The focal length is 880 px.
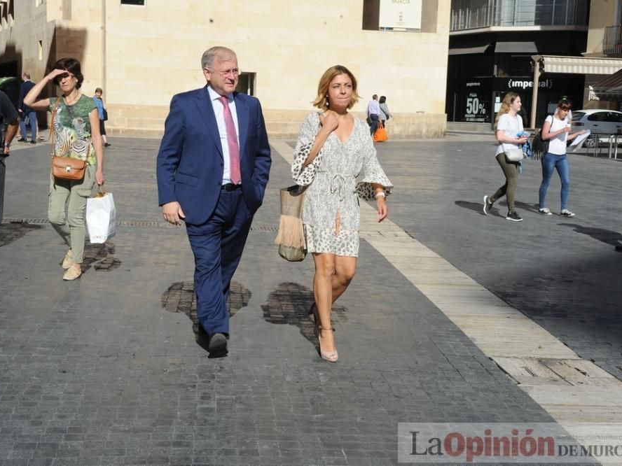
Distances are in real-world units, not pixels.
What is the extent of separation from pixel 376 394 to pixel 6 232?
6205mm

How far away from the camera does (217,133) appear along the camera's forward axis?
17.1ft

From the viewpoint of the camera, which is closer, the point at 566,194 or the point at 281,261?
the point at 281,261

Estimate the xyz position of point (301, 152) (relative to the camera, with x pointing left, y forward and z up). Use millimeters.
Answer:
(56, 5219, 479)

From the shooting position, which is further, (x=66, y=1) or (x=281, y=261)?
(x=66, y=1)

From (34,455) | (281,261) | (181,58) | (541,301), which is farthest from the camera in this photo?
(181,58)

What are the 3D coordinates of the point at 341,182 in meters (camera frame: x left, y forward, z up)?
(-0.18, 5.29, 0.30)

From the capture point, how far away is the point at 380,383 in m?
4.95

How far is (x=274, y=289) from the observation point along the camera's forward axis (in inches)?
286

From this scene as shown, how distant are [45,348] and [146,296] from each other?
152 cm

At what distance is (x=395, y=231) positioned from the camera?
10480mm

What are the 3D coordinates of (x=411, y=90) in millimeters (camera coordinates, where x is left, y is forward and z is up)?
(-4114, 36140, 5836)

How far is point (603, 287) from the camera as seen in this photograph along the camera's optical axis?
7804 millimetres

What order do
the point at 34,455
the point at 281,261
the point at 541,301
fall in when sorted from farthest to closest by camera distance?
the point at 281,261 → the point at 541,301 → the point at 34,455

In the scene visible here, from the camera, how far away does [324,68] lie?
34.6 m

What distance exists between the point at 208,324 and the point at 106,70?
28.5 metres

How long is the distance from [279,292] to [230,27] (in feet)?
90.6

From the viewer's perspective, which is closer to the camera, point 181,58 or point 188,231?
point 188,231

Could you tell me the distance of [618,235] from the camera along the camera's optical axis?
10770 mm

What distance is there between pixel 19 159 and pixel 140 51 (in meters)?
14.6

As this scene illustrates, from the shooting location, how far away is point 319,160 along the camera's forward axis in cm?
525

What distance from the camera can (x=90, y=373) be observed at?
494 cm

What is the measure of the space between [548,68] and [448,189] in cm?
2231
